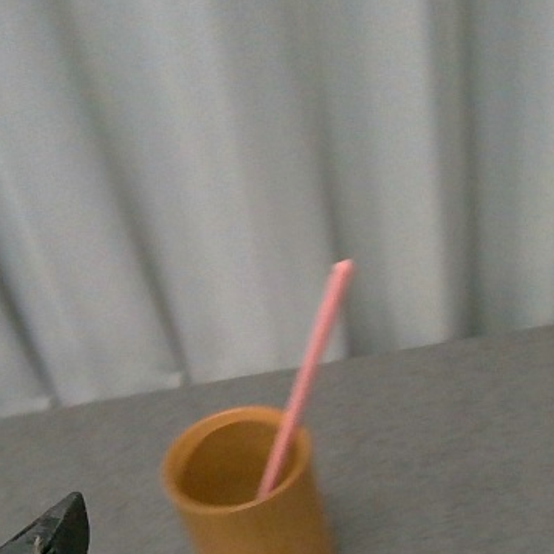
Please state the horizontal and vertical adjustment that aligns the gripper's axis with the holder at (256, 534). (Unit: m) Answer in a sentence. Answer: Slide 0.020 m left and 0.161 m down.
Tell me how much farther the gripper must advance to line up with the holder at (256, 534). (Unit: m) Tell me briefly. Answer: Still 0.156 m.
